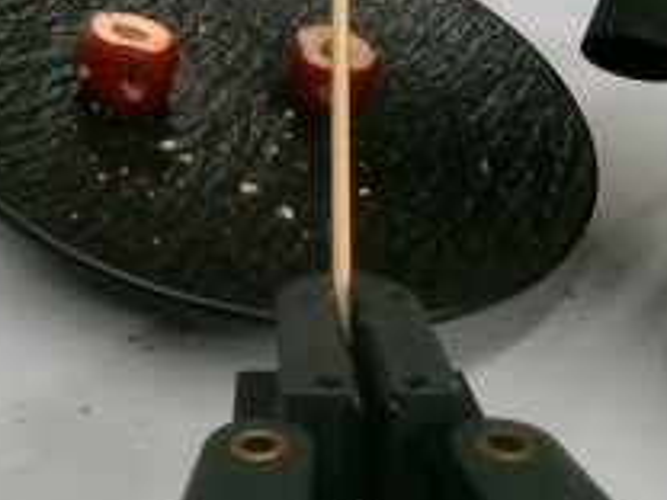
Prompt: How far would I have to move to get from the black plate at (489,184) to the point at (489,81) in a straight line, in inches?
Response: 2.2 in

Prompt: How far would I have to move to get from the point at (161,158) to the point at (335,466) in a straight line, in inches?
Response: 5.3 in

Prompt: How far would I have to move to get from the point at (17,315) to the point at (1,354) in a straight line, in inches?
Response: 0.5 in

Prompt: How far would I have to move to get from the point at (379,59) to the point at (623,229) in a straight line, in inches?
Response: 4.1 in

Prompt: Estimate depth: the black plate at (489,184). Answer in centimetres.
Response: 21.9 cm

